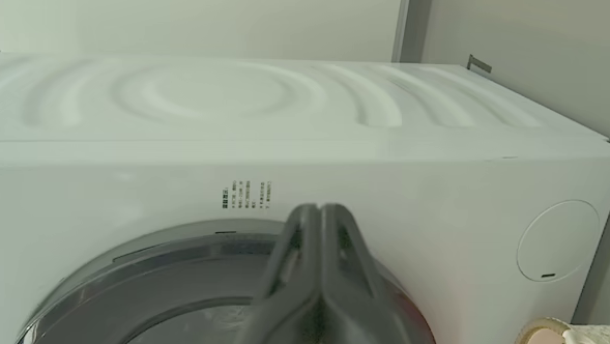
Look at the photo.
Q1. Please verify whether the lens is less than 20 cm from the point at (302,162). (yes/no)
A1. no

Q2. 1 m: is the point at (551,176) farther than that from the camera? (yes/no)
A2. no

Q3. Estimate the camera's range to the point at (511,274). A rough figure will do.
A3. 51 cm, roughly.

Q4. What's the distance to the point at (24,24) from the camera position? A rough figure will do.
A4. Approximately 89 cm.

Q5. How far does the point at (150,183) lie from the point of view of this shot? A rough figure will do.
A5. 44 cm or so.

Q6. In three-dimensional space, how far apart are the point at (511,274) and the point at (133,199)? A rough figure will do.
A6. Looks like 37 cm.

